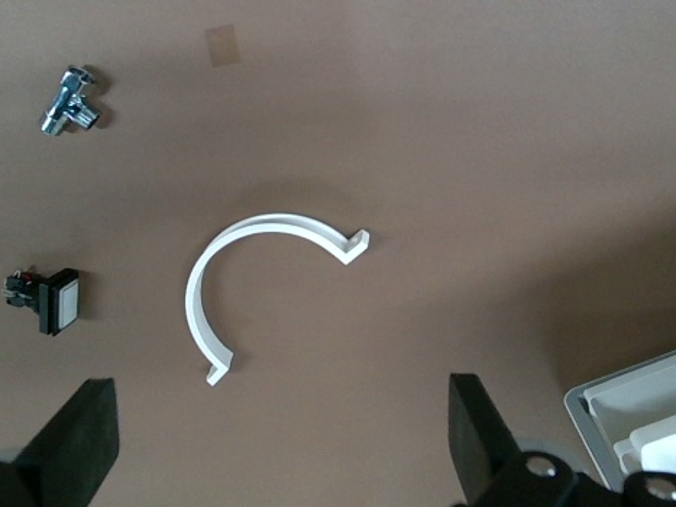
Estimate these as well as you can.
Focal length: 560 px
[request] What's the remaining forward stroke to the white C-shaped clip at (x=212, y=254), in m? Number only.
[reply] 0.307
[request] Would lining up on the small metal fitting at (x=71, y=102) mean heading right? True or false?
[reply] false
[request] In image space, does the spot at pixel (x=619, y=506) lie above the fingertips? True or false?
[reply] false
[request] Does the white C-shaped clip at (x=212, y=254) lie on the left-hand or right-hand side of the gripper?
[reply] left
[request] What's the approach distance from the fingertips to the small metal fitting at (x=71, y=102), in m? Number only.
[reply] 0.288
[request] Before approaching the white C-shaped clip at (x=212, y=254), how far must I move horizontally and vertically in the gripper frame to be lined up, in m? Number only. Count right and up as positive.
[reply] (-0.082, -0.032)
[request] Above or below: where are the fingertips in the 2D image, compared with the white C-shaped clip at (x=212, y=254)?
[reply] below
